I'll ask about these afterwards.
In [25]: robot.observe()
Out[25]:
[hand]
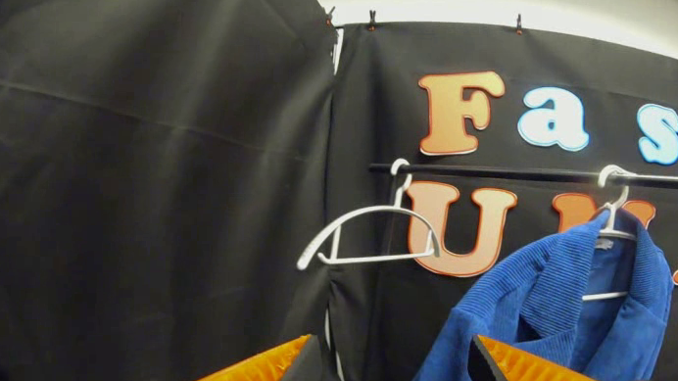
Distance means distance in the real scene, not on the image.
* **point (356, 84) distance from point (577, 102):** 774 millimetres
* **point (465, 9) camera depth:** 1067 millimetres
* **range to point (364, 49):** 1067 millimetres
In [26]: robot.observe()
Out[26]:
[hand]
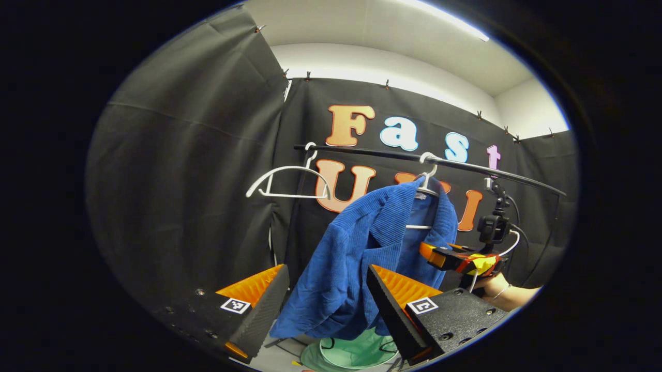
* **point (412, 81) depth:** 991 millimetres
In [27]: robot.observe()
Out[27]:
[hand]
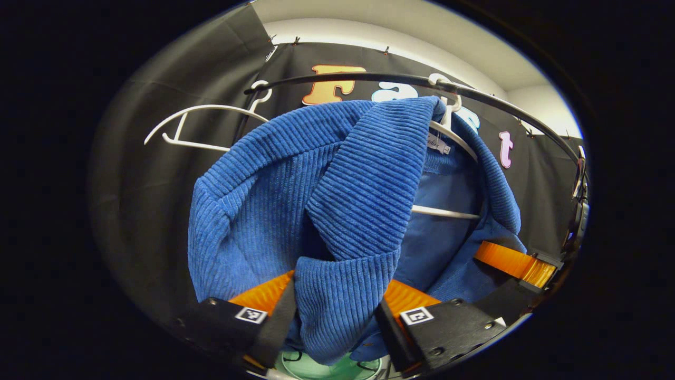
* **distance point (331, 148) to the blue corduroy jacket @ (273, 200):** 58 millimetres
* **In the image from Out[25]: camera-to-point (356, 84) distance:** 1055 millimetres
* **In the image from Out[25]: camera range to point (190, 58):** 468 millimetres
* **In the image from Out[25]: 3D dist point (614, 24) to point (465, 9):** 764 millimetres
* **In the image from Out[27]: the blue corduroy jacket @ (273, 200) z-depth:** 114 millimetres
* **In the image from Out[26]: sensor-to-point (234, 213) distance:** 666 millimetres
